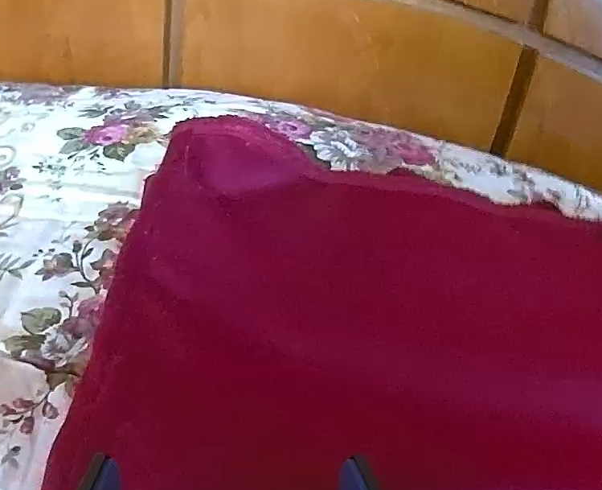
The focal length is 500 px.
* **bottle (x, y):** not in the image
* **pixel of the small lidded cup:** can't see any small lidded cup
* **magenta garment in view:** 1
